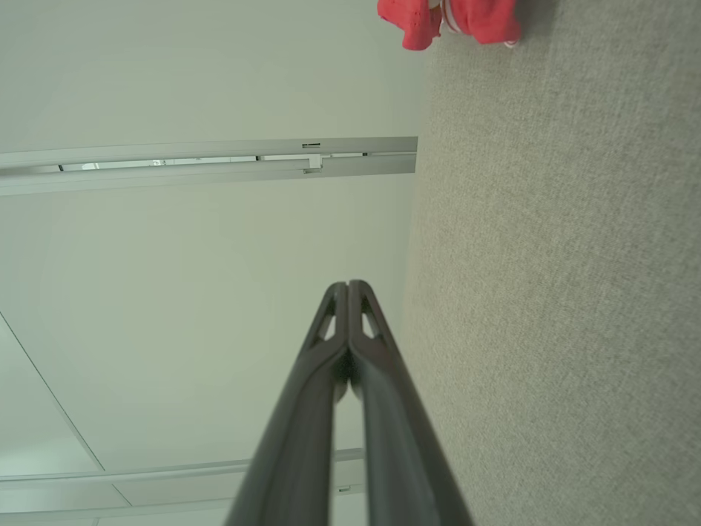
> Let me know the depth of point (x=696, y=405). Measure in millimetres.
Approximately 129mm.
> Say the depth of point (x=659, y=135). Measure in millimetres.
Approximately 135mm.
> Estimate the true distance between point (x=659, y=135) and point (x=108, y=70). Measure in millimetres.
Approximately 655mm.
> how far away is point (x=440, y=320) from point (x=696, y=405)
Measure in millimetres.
Approximately 239mm.
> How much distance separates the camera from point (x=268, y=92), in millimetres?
Approximately 580mm.
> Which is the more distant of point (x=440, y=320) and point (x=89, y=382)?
Point (x=89, y=382).
